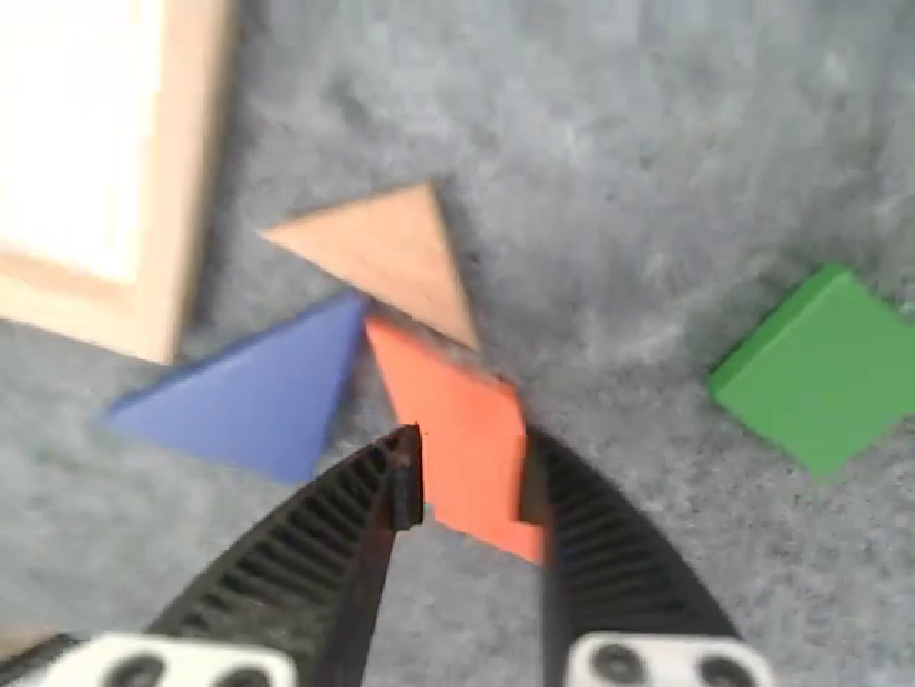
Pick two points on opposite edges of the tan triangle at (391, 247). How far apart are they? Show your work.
Actual span ≈ 2.4 cm
Edge pixels: (367, 293), (426, 183)
Apparent span = sqrt((426 - 367)^2 + (293 - 183)^2) = 125 px
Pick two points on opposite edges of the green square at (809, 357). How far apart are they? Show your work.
Actual span ≈ 3.5 cm
Edge pixels: (769, 316), (883, 433)
Apparent span = sqrt((883 - 769)^2 + (433 - 316)^2) = 163 px
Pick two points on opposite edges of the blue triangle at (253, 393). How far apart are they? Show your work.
Actual span ≈ 3.3 cm
Edge pixels: (231, 345), (294, 481)
Apparent span = sqrt((294 - 231)^2 + (481 - 345)^2) = 150 px
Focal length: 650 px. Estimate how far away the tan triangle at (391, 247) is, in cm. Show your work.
Distance from the camera = focal length * actual span / apparent span = 650 * 2.4 / 125 = 12.5 cm
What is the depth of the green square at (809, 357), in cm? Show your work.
Distance from the camera = focal length * actual span / apparent span = 650 * 3.5 / 163 = 14.0 cm
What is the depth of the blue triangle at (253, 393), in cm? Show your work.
Distance from the camera = focal length * actual span / apparent span = 650 * 3.3 / 150 = 14.3 cm
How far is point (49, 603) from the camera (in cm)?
17.0
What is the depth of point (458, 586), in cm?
16.4
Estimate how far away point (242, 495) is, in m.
0.15
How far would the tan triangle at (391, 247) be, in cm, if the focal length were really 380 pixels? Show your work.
Distance from the camera = focal length * actual span / apparent span = 380 * 2.4 / 125 = 7.3 cm
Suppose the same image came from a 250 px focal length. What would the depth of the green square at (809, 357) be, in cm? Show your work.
Distance from the camera = focal length * actual span / apparent span = 250 * 3.5 / 163 = 5.4 cm
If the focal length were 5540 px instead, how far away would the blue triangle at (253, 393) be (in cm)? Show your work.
Distance from the camera = focal length * actual span / apparent span = 5540 * 3.3 / 150 = 121.9 cm
